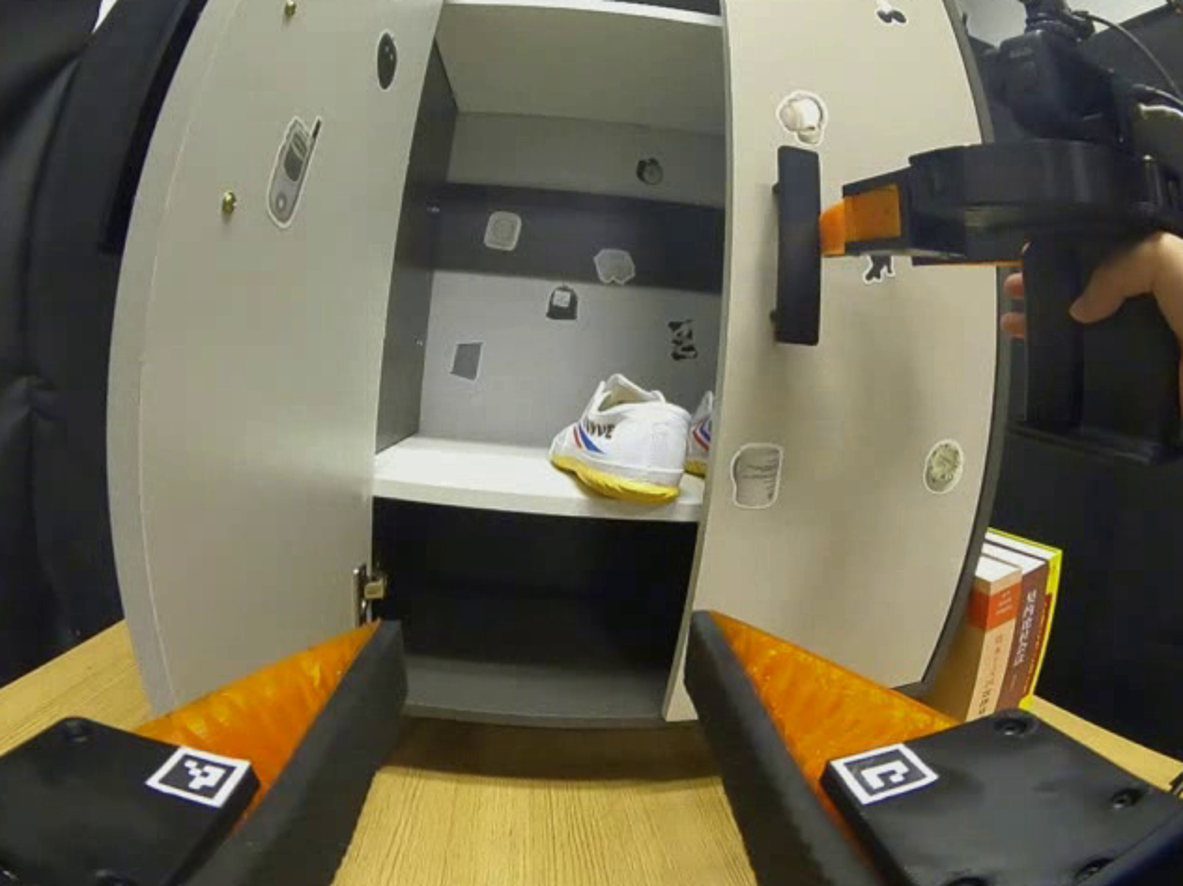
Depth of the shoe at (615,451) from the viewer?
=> 0.397 m
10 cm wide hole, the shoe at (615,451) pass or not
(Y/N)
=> Y
